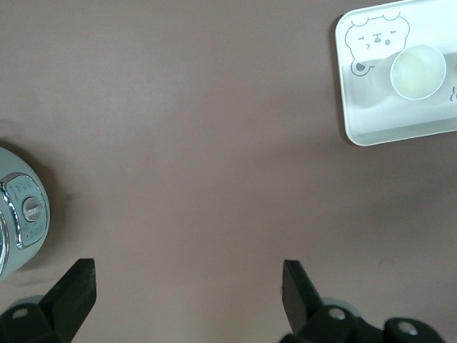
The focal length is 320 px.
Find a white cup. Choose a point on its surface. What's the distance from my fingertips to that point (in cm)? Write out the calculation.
Where the fingertips would meet: pixel (188, 277), depth ≈ 16.4 cm
White cup: pixel (415, 70), depth ≈ 46.8 cm
Ahead = object depth − fingertip depth = 46.8 − 16.4 = 30.4 cm
Right of the fingertips ≈ 31.6 cm
Down from the fingertips ≈ -19.0 cm
Distance = √(ahead² + right² + down²) = √(30.4² + 31.6² + (-19.0)²) = 47.8 cm
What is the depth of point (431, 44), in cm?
51.4
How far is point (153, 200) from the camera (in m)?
0.587
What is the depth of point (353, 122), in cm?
54.1
